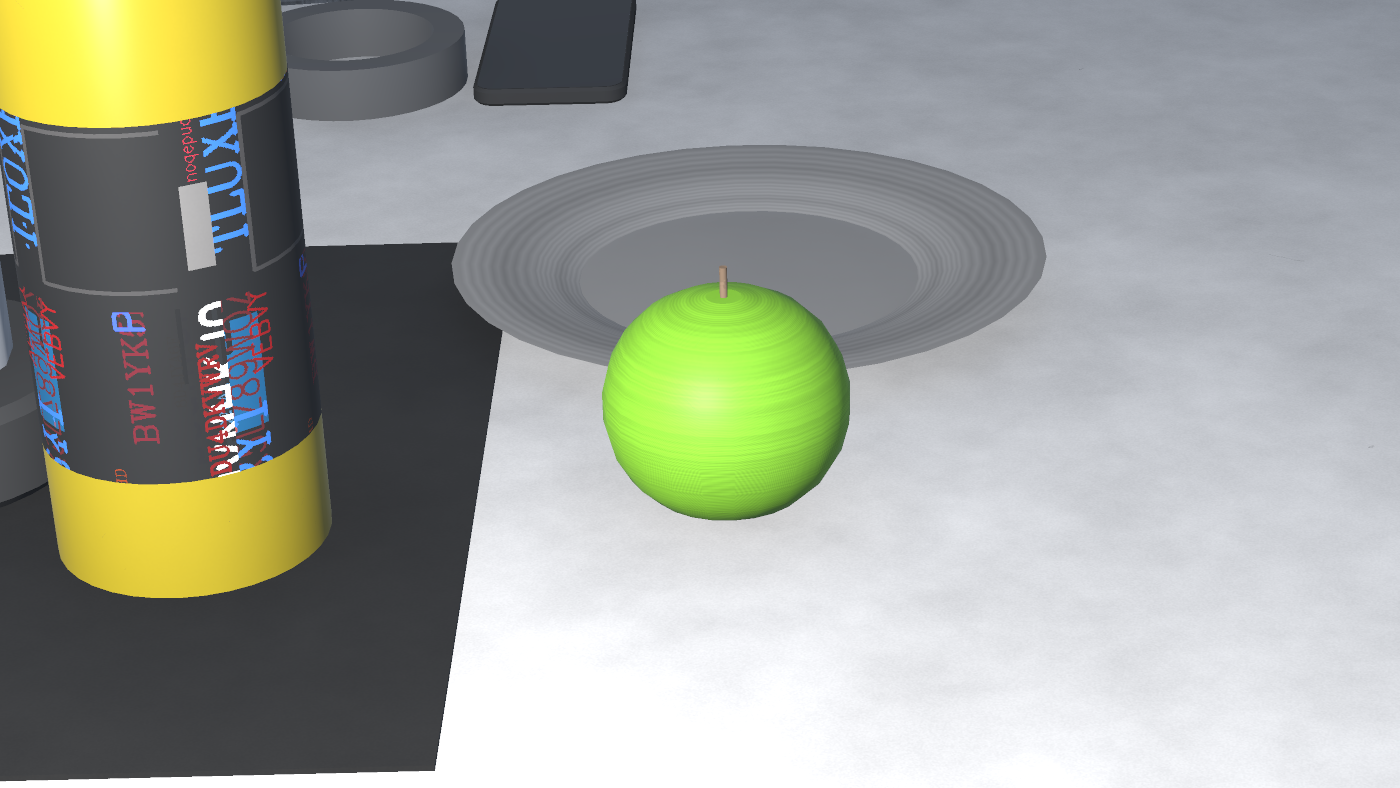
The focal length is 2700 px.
(1) How far apart, point to point, are the plate located at (772, 228) and pixel (302, 132)?
Solution: approximately 9.9 inches
(2) How far apart, point to point, are pixel (197, 154) and pixel (726, 489)?
Solution: approximately 7.6 inches
(3) How far apart, point to point, are pixel (625, 2) and pixel (812, 64)?
Solution: approximately 4.7 inches
(4) How far apart, point to point, are pixel (585, 257) and pixel (36, 10)?
Solution: approximately 13.3 inches
(5) How far off is pixel (812, 64) from whoever took this picture?
Solution: approximately 50.5 inches
(6) Work out whether pixel (302, 132) or pixel (197, 154) is the more distant one.
Solution: pixel (302, 132)
(7) How far back from the lens is the plate located at (772, 228)?
Solution: approximately 42.7 inches
